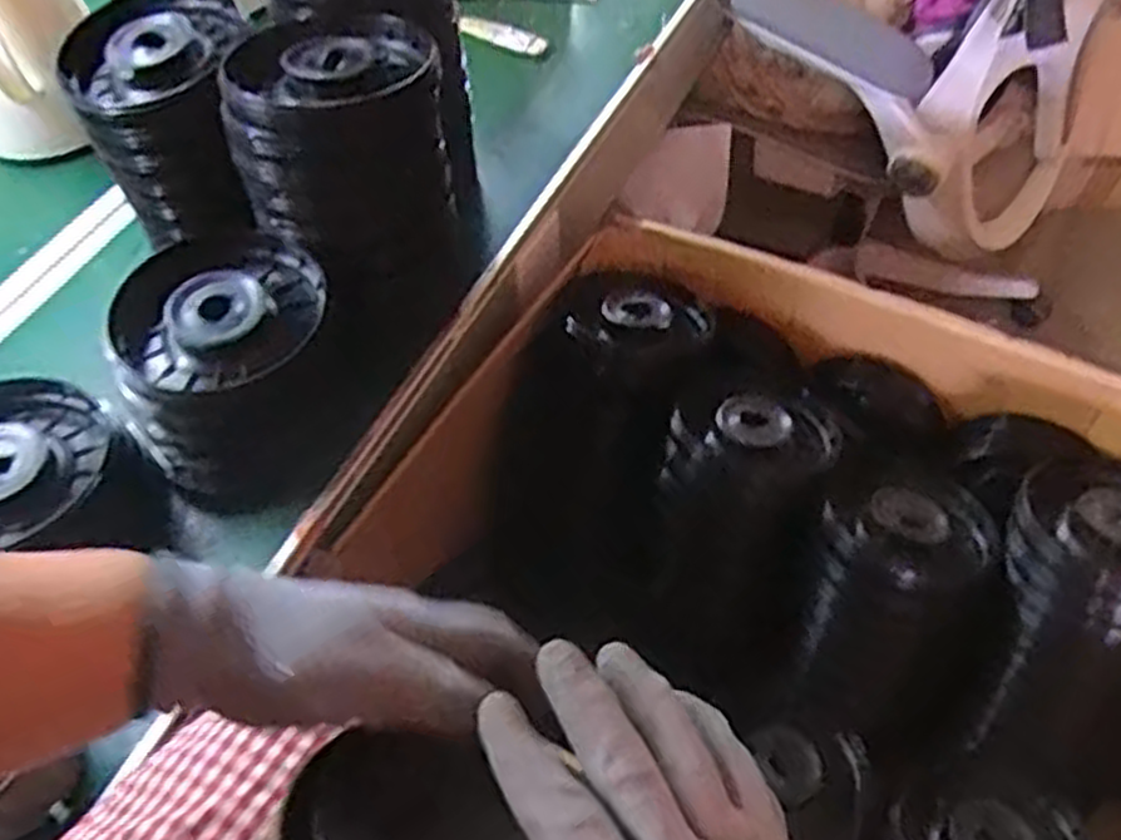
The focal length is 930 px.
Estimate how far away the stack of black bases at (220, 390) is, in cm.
59.7
